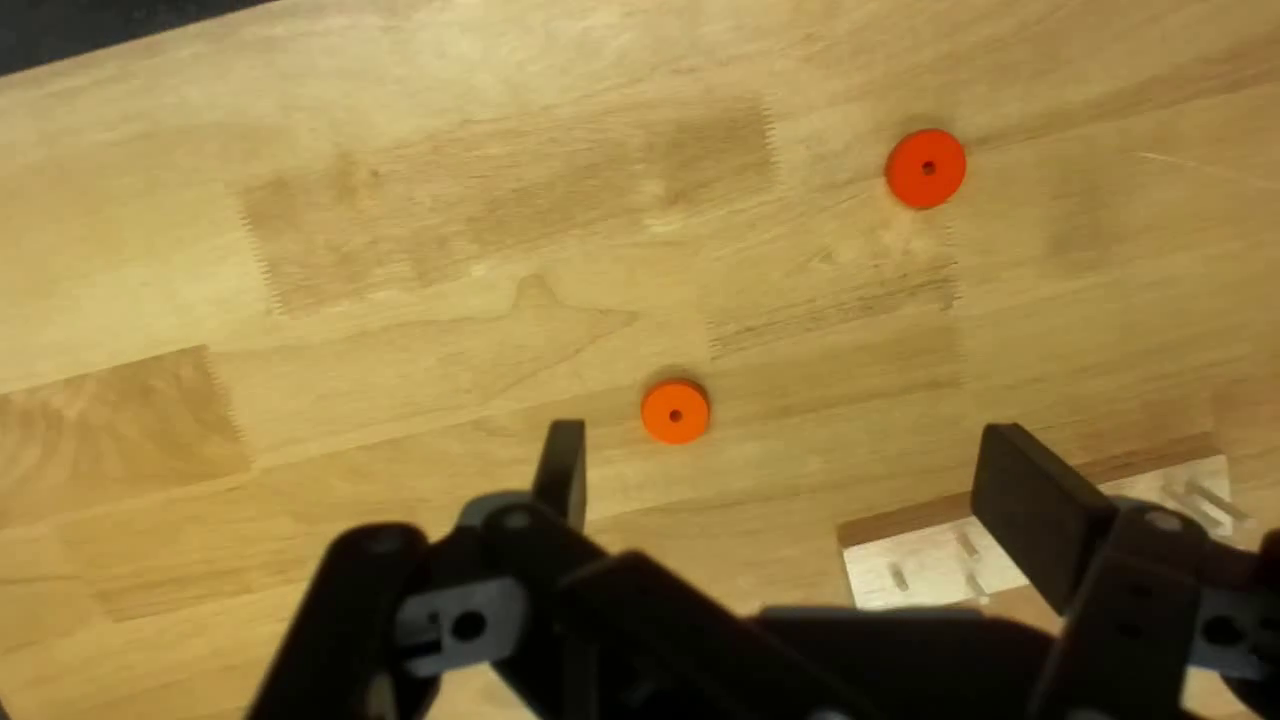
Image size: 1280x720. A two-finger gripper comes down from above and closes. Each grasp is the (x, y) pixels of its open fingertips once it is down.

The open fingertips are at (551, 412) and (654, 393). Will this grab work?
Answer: No

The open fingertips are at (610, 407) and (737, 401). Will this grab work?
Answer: Yes

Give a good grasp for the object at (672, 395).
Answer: [[622, 413], [726, 401]]

